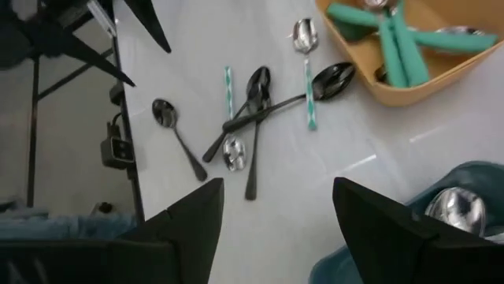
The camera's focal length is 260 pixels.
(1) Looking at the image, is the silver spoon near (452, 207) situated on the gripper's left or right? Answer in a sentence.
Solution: To reach the silver spoon near (452, 207), the hand has to go right.
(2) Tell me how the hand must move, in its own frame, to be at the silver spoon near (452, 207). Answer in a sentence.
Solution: Move the gripper 17.9 cm to the right, 8.6 cm down and 10.8 cm forward.
